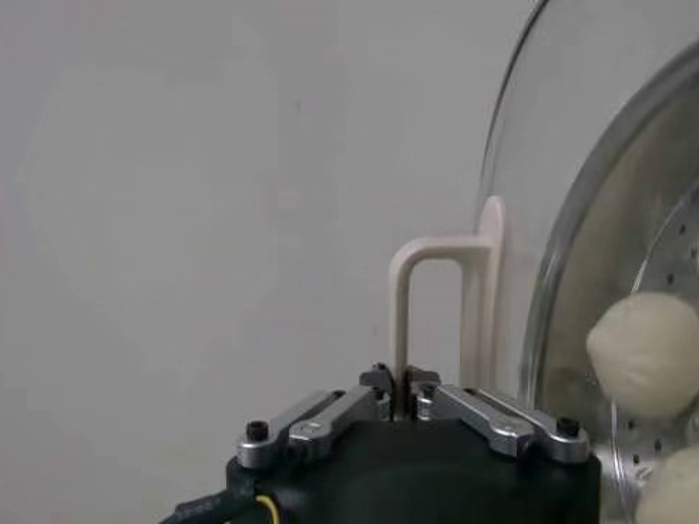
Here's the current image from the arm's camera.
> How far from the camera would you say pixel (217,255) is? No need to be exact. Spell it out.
Fifty-four centimetres
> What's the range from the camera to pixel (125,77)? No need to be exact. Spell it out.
Fifty-three centimetres
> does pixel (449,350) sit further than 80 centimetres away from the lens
No
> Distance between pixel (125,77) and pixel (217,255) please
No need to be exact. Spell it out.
Twenty-two centimetres
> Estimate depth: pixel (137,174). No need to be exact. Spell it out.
Fifty-four centimetres
